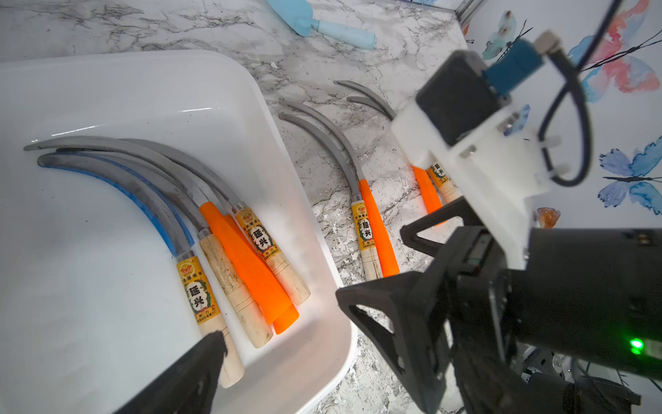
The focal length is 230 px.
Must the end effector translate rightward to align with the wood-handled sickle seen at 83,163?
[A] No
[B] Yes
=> A
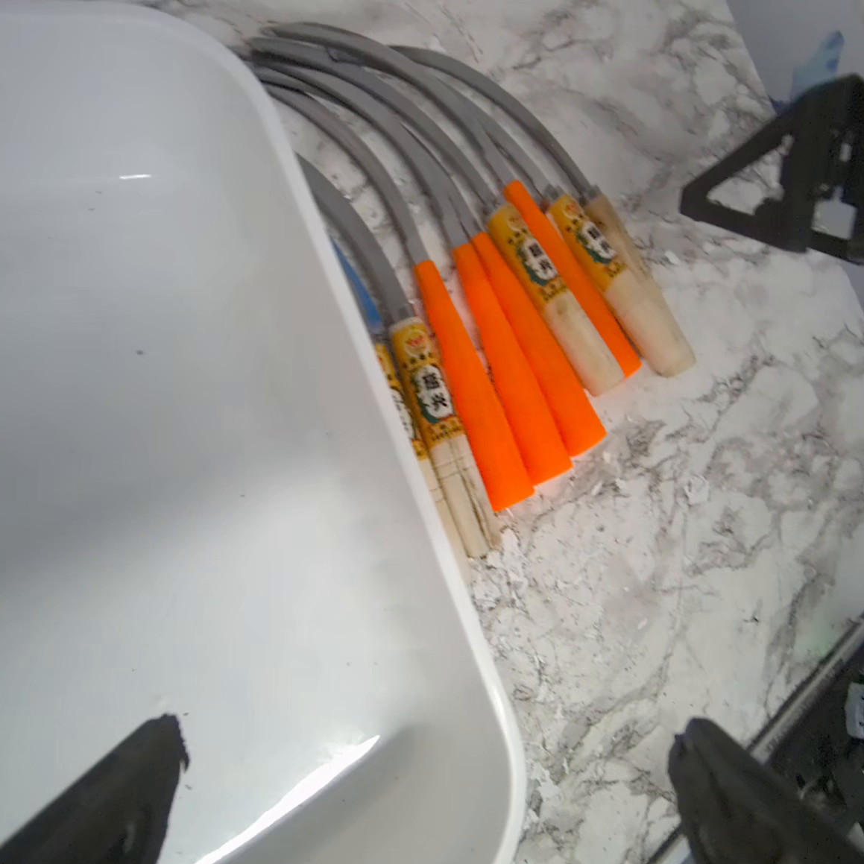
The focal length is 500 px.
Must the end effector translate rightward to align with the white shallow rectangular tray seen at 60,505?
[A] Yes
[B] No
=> B
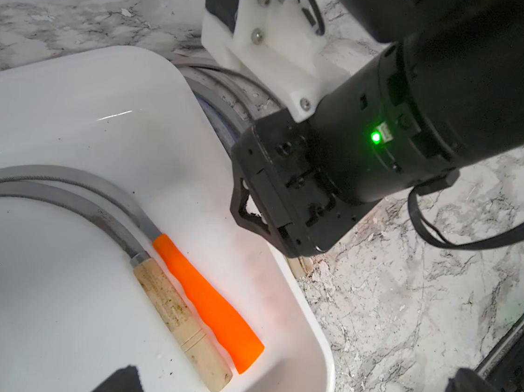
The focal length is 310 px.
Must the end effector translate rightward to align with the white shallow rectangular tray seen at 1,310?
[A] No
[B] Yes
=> A
